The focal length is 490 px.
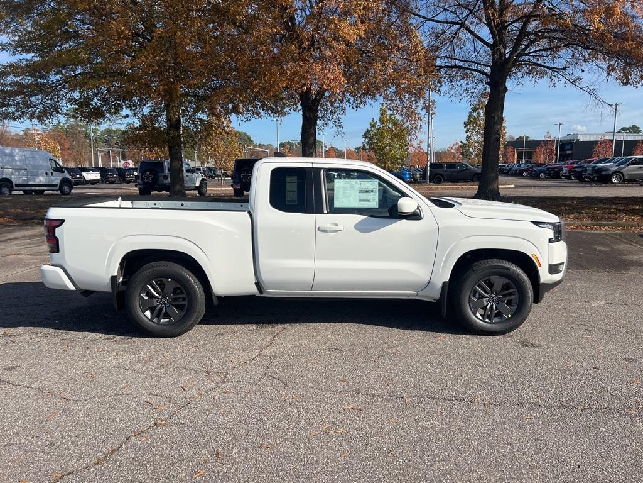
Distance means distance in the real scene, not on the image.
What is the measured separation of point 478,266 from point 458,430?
210 centimetres

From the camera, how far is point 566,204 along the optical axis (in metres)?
16.7

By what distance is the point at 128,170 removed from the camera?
52.6m

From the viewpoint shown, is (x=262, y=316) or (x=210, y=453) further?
(x=262, y=316)

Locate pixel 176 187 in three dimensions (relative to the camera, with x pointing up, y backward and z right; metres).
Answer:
(2.26, -20.38, -6.03)

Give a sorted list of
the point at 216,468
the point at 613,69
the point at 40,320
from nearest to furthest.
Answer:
1. the point at 216,468
2. the point at 40,320
3. the point at 613,69

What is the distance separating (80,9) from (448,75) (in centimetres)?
1167

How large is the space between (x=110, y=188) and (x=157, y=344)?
3712 cm

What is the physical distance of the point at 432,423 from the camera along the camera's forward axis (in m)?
3.34

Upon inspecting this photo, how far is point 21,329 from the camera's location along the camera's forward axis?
527 centimetres

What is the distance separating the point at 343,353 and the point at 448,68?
580 inches

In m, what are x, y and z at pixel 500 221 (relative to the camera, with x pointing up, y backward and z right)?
(0.21, -4.95, 1.81)

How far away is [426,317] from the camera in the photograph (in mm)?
5684

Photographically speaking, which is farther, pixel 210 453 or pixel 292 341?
pixel 292 341

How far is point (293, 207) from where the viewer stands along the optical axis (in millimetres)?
4973

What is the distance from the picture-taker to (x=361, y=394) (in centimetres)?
377

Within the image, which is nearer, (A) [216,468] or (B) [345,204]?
(A) [216,468]

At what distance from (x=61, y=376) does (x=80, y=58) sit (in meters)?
12.5

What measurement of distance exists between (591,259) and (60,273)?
8645mm

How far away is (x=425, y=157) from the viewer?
79.6m

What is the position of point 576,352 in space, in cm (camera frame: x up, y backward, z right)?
(-104, -459, 239)

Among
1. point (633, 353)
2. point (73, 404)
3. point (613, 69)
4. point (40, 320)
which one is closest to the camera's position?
point (73, 404)

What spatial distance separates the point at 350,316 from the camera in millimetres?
5773
